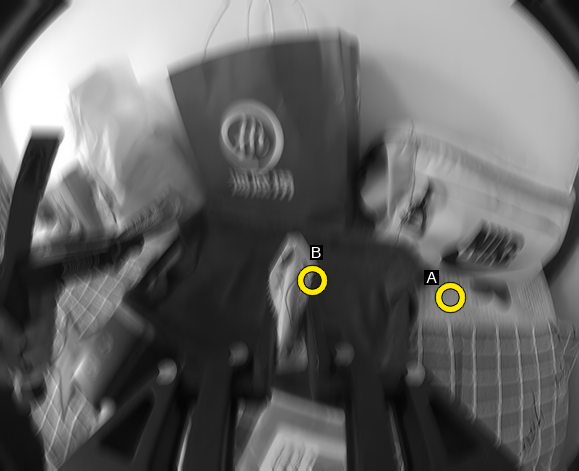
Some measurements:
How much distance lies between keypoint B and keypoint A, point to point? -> 7.4 inches
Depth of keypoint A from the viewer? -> 9.5 inches
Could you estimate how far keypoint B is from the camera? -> 11.1 inches
